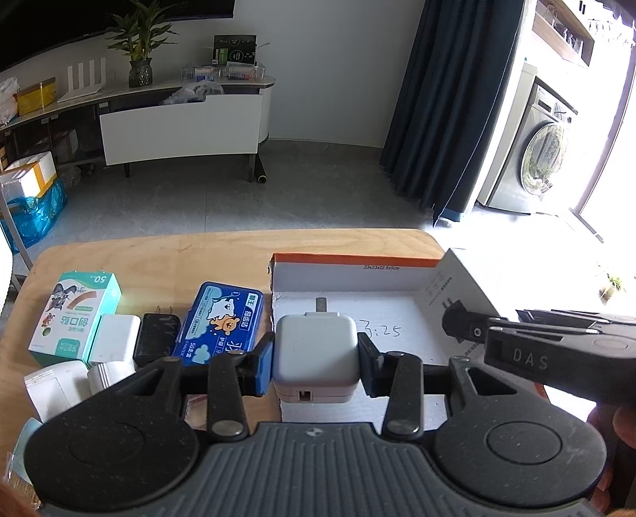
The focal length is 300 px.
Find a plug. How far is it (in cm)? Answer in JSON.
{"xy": [157, 336], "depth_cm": 21.3}
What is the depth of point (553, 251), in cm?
134.2
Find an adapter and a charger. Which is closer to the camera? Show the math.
Adapter: pixel (115, 338), depth: about 19.6 cm
Charger: pixel (316, 352), depth: about 12.5 cm
Compare the depths: 12.5 < 19.6
Closer: charger
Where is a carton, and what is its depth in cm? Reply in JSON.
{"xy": [74, 314], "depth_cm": 19.4}
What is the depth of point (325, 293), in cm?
30.2
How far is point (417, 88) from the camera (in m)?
1.132
